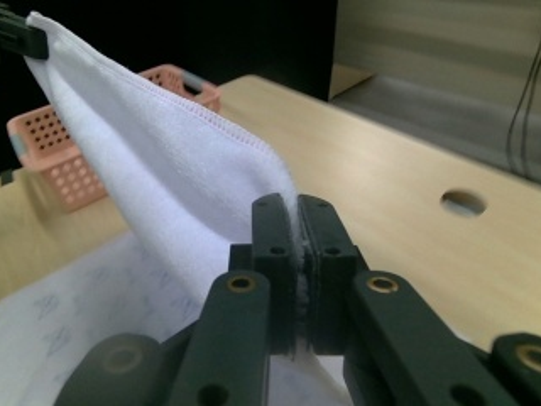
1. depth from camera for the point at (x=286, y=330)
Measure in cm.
7.8cm
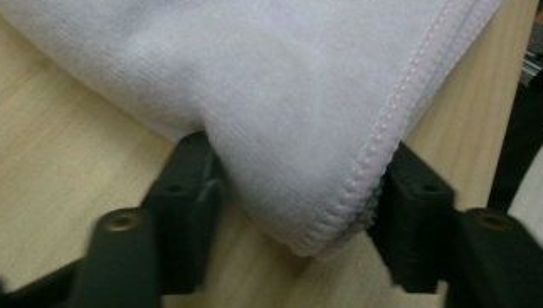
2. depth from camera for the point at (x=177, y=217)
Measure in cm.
7.1cm
